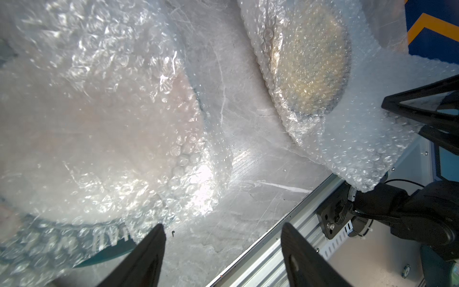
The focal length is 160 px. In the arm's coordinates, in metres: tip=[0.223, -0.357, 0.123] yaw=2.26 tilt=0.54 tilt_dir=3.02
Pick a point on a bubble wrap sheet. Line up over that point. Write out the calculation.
Bubble wrap sheet: pixel (330, 73)
Going straight down, the gripper lands at: (198, 190)
Error right in the picture ~ 0.216 m
Error up in the picture ~ 0.130 m
Picture right, in the arm's axes = (cos(yaw), sin(yaw)) = (cos(2.26), sin(2.26)) = (-0.636, 0.772)
Picture up, in the arm's axes = (-sin(yaw), cos(yaw)) = (-0.772, -0.636)
Move = error right * picture right + error up * picture up = 0.216 * (-0.636, 0.772) + 0.130 * (-0.772, -0.636) = (-0.238, 0.084) m
Goal = tip + move = (0.223, -0.357) + (-0.238, 0.084) = (-0.015, -0.273) m
Distance to move = sqrt((-0.238)**2 + 0.084**2) = 0.252 m
Lined up to begin with (within 0.02 m)? 0.252 >= 0.02, so no
